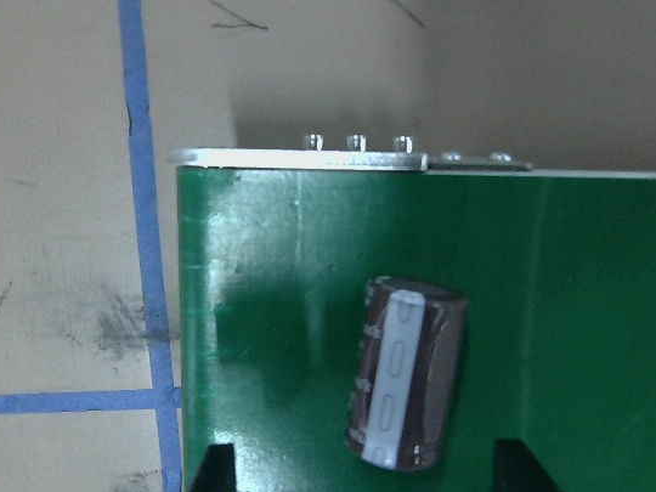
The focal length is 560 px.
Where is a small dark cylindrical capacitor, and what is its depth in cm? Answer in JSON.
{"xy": [413, 329], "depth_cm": 17.7}
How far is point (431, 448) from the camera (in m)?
0.188
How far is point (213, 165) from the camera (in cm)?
17.6
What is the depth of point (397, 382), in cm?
18.0
